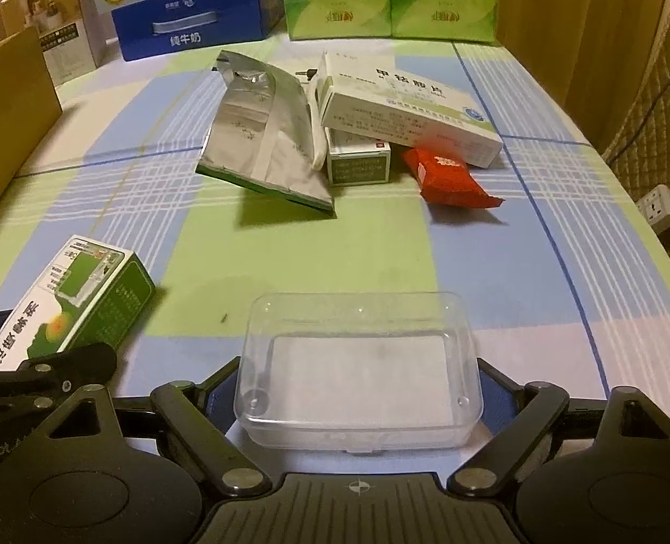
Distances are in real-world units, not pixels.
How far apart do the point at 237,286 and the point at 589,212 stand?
22.5 centimetres

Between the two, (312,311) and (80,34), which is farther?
(80,34)

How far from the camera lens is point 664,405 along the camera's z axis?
0.13m

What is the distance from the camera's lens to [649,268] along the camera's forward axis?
18.9 cm

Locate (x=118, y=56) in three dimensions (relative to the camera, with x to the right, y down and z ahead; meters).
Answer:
(-0.360, -0.349, 0.510)

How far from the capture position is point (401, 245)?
0.21m

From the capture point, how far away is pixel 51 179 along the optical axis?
0.29 metres

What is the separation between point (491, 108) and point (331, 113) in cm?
17.7

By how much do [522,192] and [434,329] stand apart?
159 millimetres

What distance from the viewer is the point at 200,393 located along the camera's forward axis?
104 millimetres

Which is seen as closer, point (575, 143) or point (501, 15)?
point (575, 143)

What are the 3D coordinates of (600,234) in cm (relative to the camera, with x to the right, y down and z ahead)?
(16.7, -2.4, 21.0)

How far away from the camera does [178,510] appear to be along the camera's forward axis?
0.157 feet

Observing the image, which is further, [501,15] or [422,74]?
[501,15]

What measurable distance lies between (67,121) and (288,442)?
459mm

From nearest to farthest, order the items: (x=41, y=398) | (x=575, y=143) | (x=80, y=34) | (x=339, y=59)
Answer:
(x=41, y=398)
(x=339, y=59)
(x=575, y=143)
(x=80, y=34)

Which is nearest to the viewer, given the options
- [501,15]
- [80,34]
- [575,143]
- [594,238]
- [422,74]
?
[594,238]

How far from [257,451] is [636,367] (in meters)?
0.18

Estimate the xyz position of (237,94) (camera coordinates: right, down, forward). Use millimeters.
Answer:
(-61, -109, 223)

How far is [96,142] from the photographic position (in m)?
0.33

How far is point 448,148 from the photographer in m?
0.24

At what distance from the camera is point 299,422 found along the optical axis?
114 millimetres

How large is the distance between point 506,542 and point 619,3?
0.91 m
